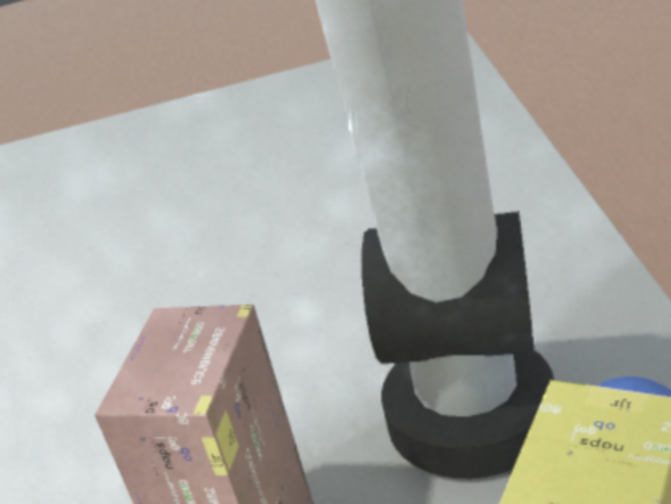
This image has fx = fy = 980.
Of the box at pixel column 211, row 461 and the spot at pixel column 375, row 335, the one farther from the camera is the spot at pixel column 375, row 335.
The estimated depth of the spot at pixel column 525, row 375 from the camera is 0.644m.
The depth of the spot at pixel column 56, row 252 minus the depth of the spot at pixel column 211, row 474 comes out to 0.490m.
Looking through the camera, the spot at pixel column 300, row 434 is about 0.688m away.
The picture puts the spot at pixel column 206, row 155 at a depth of 1.102m.
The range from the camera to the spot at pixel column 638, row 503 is 0.346m.
